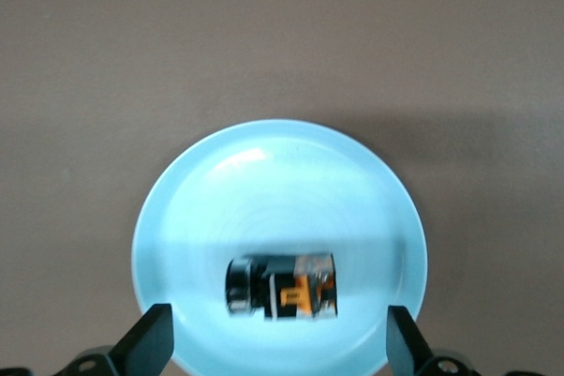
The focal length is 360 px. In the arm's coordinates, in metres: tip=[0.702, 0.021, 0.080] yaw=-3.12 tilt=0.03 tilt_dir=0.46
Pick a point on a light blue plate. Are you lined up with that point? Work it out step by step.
Light blue plate: pixel (269, 186)
Where the gripper would land: (287, 286)
Gap right in the picture ≈ -0.012 m
Gap up in the picture ≈ 0.056 m
Picture right, in the arm's axes = (cos(yaw), sin(yaw)) = (cos(-3.12), sin(-3.12)) = (-1.000, -0.022)
Picture up, in the arm's axes = (-sin(yaw), cos(yaw)) = (0.022, -1.000)
Move = gap right · picture right + gap up · picture up = -0.012 · (-1.000, -0.022) + 0.056 · (0.022, -1.000) = (0.013, -0.056) m
Goal = tip + move = (0.702, 0.021) + (0.013, -0.056) = (0.715, -0.035) m
Length of the move = √(0.013² + (-0.056)²) = 0.057 m
Lined up (within 0.02 m)? 0.057 ≥ 0.02, so no
